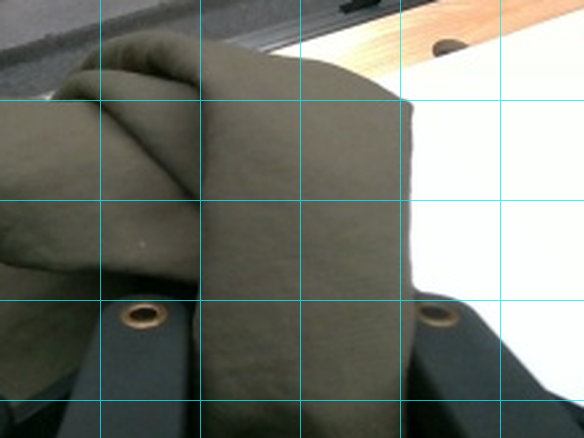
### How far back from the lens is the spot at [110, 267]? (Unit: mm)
From the lens, the spot at [110, 267] is about 84 mm away.

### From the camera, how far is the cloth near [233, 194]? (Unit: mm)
The photo places the cloth near [233, 194] at a depth of 75 mm.

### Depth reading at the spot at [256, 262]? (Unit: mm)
From the viewpoint of this photo, the spot at [256, 262] is 73 mm away.

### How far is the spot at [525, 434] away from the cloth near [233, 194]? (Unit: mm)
Measured point to point, the spot at [525, 434] and the cloth near [233, 194] are 41 mm apart.

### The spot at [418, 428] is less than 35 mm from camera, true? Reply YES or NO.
NO

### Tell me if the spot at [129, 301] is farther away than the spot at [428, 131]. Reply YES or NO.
NO

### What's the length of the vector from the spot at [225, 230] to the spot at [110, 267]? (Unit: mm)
distance from the spot at [225, 230] to the spot at [110, 267] is roughly 22 mm

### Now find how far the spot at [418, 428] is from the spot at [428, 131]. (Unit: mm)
The real-world distance between the spot at [428, 131] and the spot at [418, 428] is approximately 516 mm.

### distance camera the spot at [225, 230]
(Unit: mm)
In camera coordinates, the spot at [225, 230] has a depth of 74 mm.

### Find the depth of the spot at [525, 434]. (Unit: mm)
In camera coordinates, the spot at [525, 434] has a depth of 61 mm.

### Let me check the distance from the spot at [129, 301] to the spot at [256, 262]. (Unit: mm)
Going straight from the spot at [129, 301] to the spot at [256, 262] covers 21 mm.

